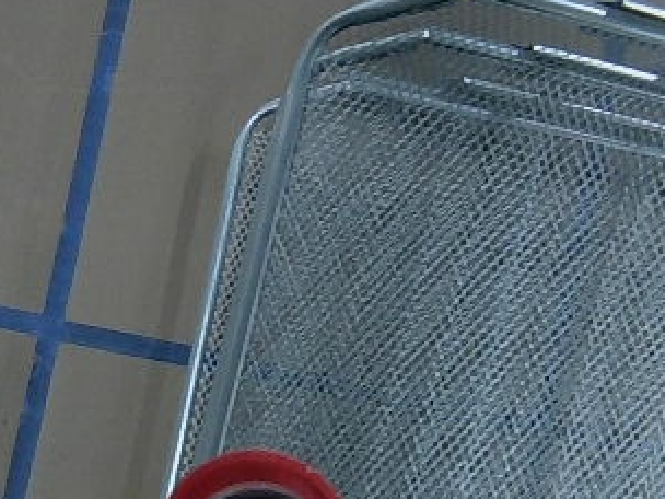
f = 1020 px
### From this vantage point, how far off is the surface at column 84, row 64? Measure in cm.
Approx. 44.8 centimetres.

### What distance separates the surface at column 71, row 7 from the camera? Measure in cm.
Approx. 44.6 centimetres.

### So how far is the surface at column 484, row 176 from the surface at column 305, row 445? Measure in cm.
Approx. 14.5 centimetres.

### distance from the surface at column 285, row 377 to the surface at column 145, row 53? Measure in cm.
Approx. 15.9 centimetres.

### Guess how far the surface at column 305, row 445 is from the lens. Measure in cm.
Approx. 45.6 centimetres.

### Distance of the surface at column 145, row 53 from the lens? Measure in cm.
Approx. 45.5 centimetres.

